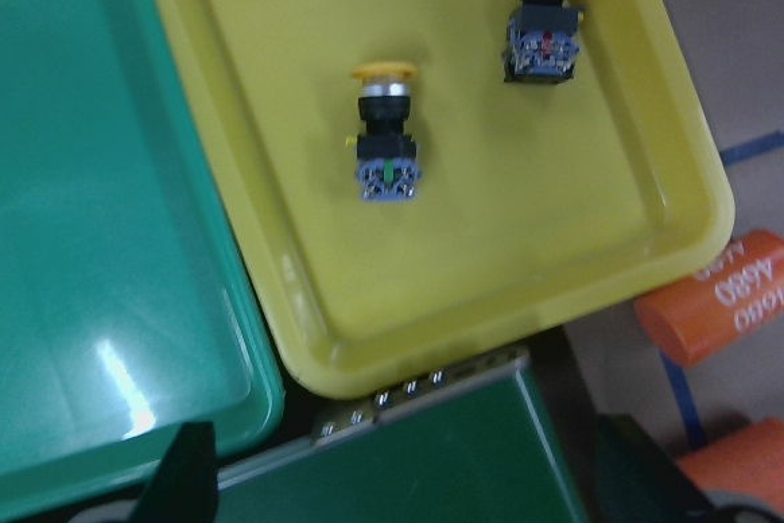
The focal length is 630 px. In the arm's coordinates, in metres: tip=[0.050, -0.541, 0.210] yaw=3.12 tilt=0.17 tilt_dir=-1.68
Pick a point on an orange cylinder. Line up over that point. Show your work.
Orange cylinder: at (693, 317)
Where the gripper would land: (373, 326)
Offset right in the picture ≈ 0.171 m
Offset up in the picture ≈ 0.005 m
Picture right, in the arm's axes = (cos(yaw), sin(yaw)) = (cos(3.12), sin(3.12)) = (-1.000, 0.022)
Picture up, in the arm's axes = (-sin(yaw), cos(yaw)) = (-0.022, -1.000)
Move = offset right × picture right + offset up × picture up = 0.171 × (-1.000, 0.022) + 0.005 × (-0.022, -1.000) = (-0.171, -0.001) m
Goal = tip + move = (0.050, -0.541) + (-0.171, -0.001) = (-0.121, -0.542) m
Length of the move = √((-0.171)² + (-0.001)²) = 0.171 m
Lined up before moving (within 0.02 m)? 0.171 ≥ 0.02, so no
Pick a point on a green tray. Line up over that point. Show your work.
Green tray: at (90, 320)
Where the gripper would land: (373, 326)
Offset right in the picture ≈ -0.163 m
Offset up in the picture ≈ 0.008 m
Picture right, in the arm's axes = (cos(yaw), sin(yaw)) = (cos(3.12), sin(3.12)) = (-1.000, 0.022)
Picture up, in the arm's axes = (-sin(yaw), cos(yaw)) = (-0.022, -1.000)
Move = offset right × picture right + offset up × picture up = -0.163 × (-1.000, 0.022) + 0.008 × (-0.022, -1.000) = (0.163, -0.012) m
Goal = tip + move = (0.050, -0.541) + (0.163, -0.012) = (0.213, -0.553) m
Length of the move = √(0.163² + (-0.012)²) = 0.163 m
Lined up before moving (within 0.02 m)? 0.163 ≥ 0.02, so no
